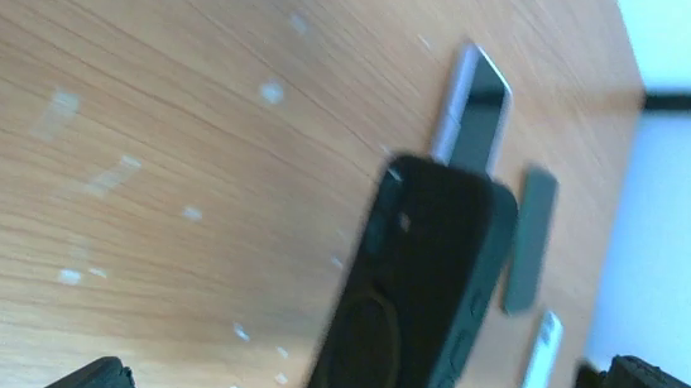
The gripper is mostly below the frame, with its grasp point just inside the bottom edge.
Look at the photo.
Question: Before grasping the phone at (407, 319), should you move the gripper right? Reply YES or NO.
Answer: YES

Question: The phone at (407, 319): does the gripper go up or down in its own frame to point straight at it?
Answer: down

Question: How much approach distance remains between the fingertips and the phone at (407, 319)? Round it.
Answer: 0.06 meters

